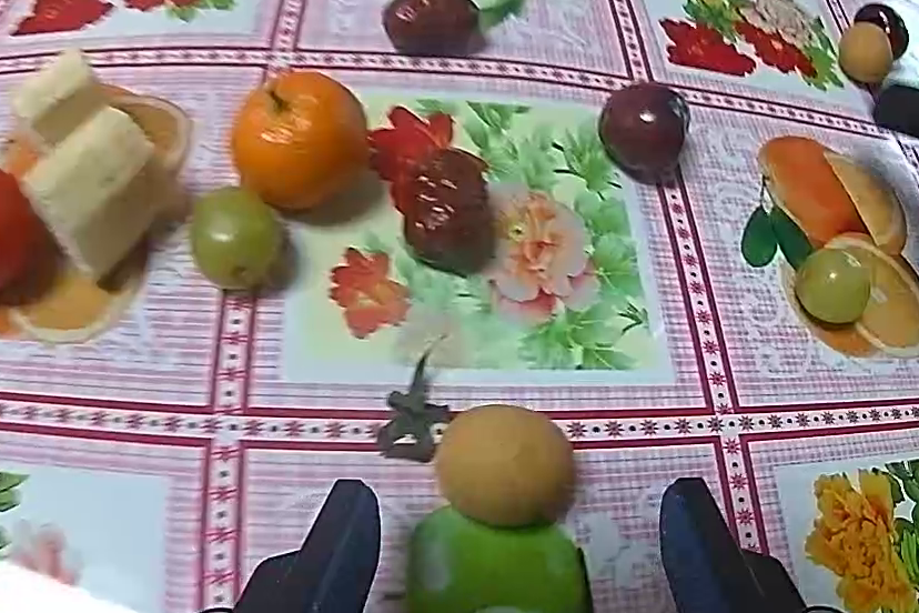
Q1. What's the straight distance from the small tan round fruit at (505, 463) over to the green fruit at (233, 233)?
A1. ~8.1 cm

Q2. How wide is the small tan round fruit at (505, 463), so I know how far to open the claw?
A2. ~2.9 cm

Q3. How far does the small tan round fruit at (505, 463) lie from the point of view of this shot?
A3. ~13.5 cm

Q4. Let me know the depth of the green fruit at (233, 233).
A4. ~14.9 cm

